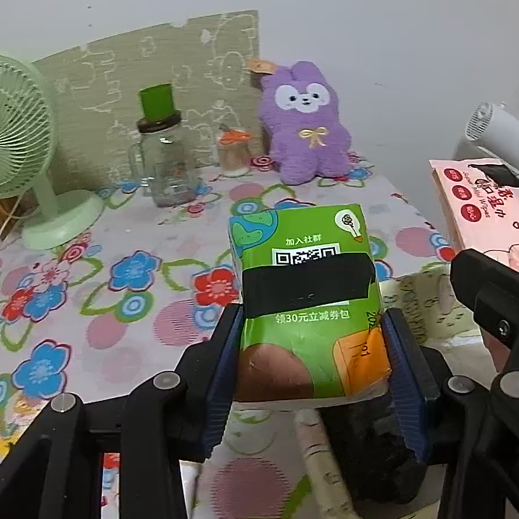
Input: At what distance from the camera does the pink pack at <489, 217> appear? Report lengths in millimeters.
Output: Depth: 125 mm.
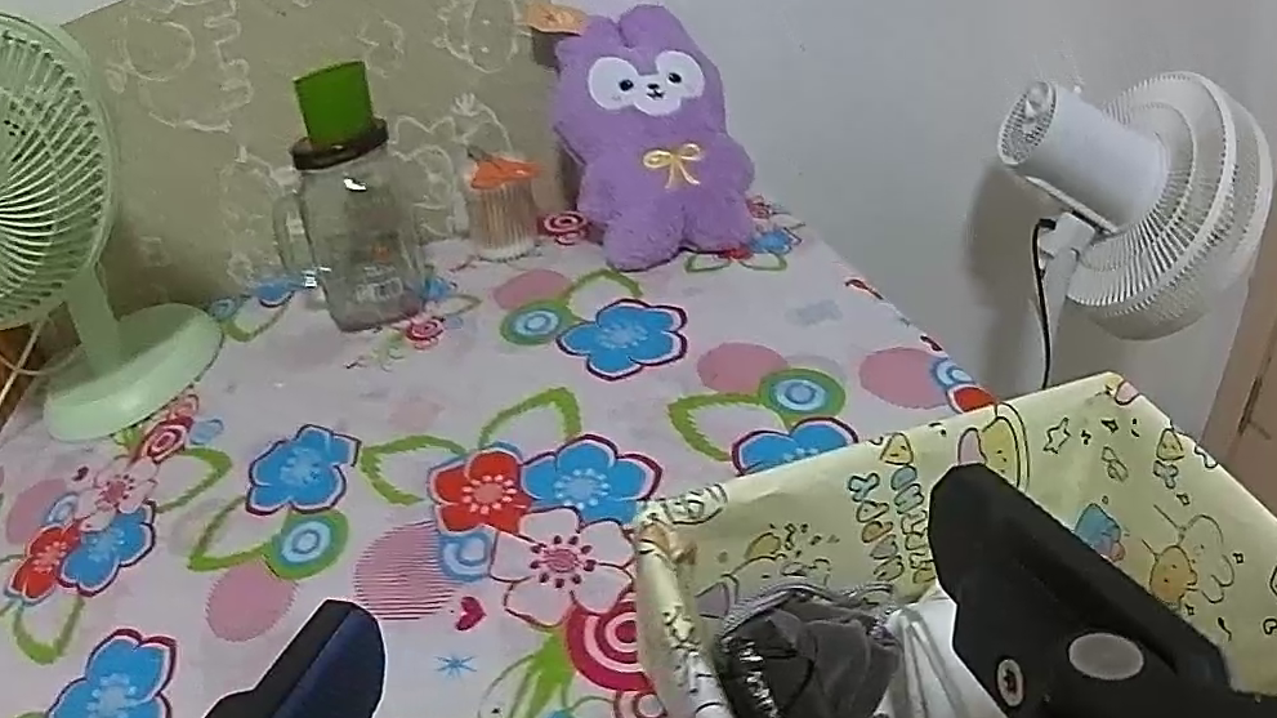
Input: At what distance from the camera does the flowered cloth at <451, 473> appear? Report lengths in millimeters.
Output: Depth: 404 mm.
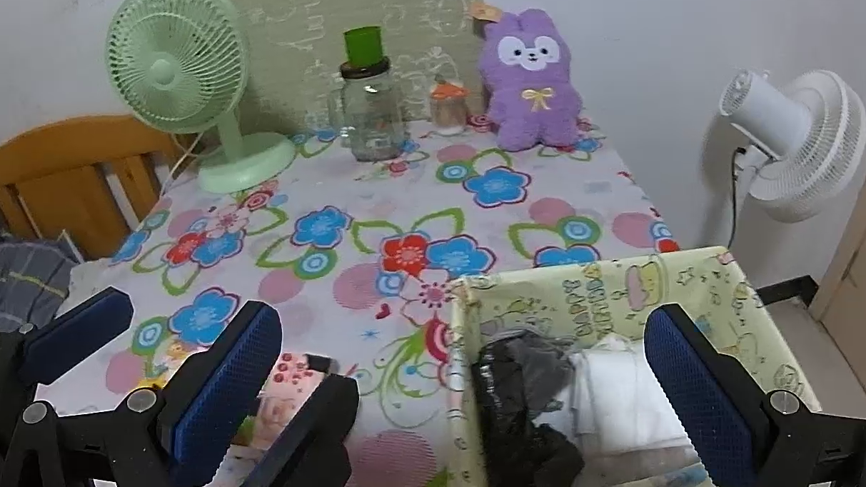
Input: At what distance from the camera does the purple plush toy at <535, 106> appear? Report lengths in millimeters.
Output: Depth: 588 mm.
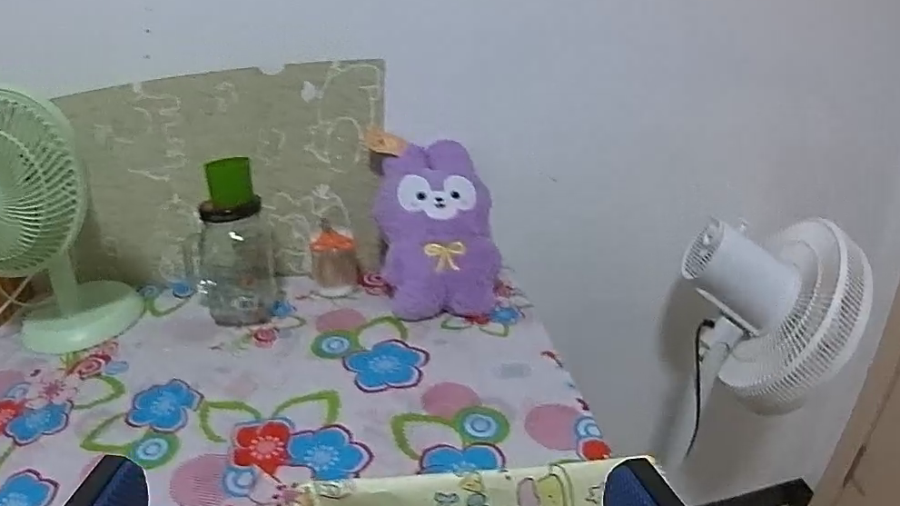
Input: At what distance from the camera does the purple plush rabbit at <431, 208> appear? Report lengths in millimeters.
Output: Depth: 616 mm.
